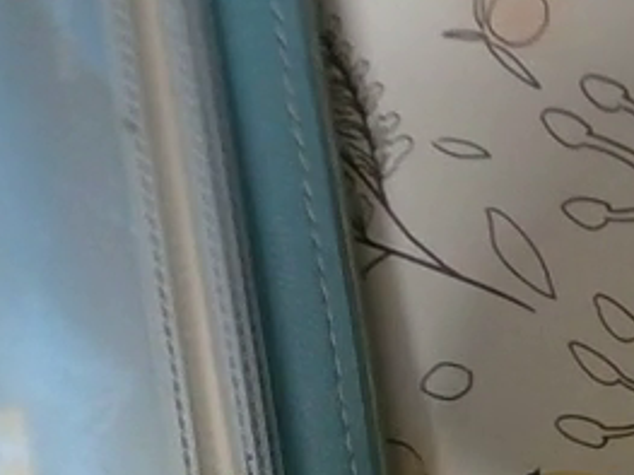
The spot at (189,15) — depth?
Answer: About 0.109 m
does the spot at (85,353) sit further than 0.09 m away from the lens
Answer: Yes
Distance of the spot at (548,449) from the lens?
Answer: About 0.102 m
